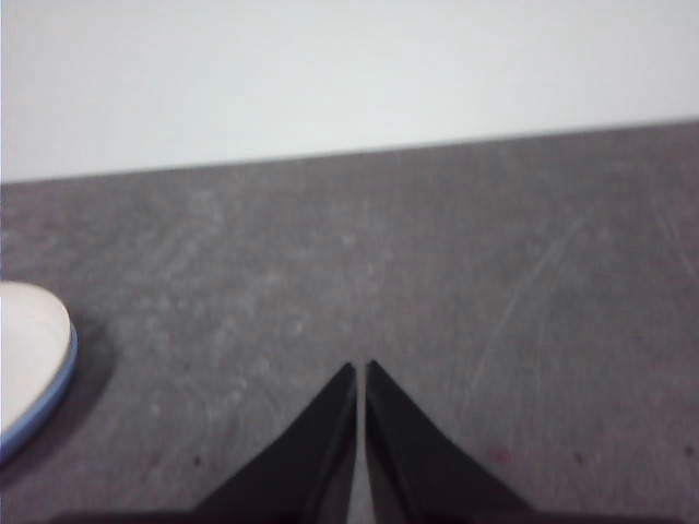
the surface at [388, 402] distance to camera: 9.8 cm
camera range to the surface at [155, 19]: 61.1 cm
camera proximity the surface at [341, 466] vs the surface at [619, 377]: The surface at [341, 466]
